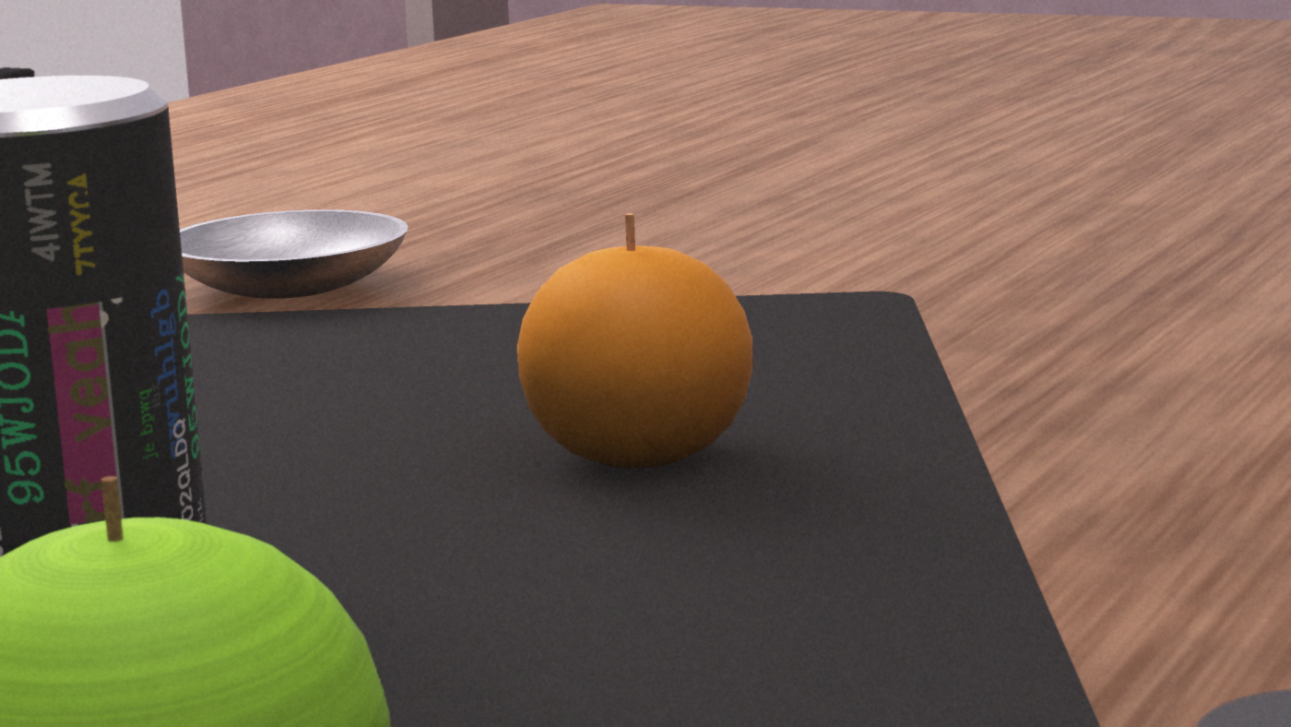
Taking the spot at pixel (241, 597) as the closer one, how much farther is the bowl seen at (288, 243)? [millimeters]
By about 555 millimeters.
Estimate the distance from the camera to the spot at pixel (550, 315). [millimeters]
Looks like 622 millimeters.
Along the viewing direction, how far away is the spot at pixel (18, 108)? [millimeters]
516 millimeters.
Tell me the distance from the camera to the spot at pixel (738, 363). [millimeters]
It's 625 millimeters away.
